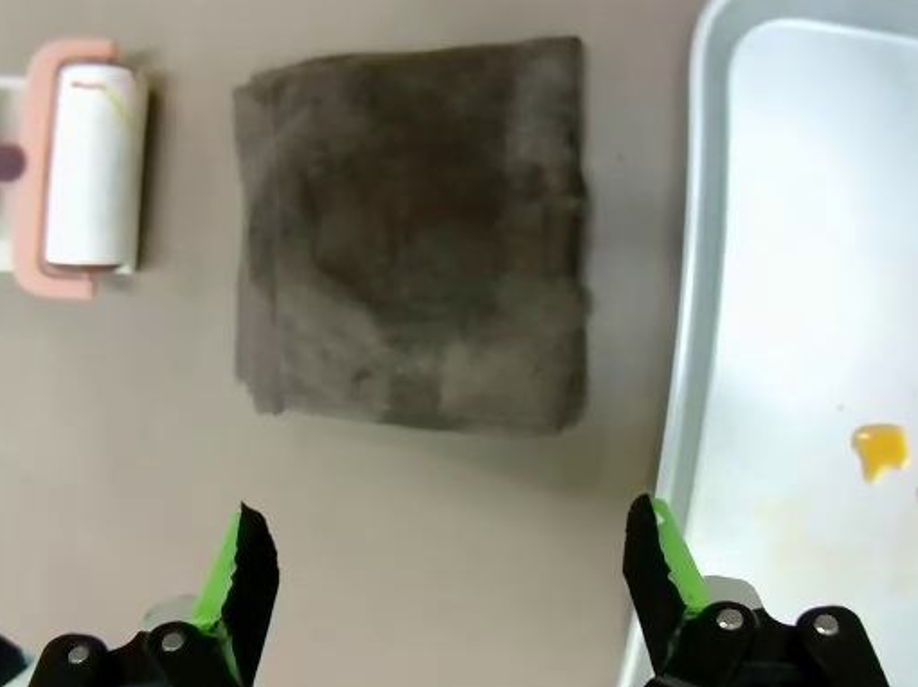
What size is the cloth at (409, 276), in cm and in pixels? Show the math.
True span ~ 17.5 cm
Edge pixels: (408, 54), (411, 424)
Apparent span = sqrt((411 - 408)**2 + (424 - 54)**2) = 370 px
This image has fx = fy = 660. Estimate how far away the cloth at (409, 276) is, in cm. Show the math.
Distance = focal length * true span / apparent span = 660 * 17.5 / 370 = 31.2 cm
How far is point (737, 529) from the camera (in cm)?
24.5
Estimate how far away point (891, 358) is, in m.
0.21
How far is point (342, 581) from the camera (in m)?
0.34
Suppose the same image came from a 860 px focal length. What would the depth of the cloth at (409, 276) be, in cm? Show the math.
Distance = focal length * true span / apparent span = 860 * 17.5 / 370 = 40.7 cm
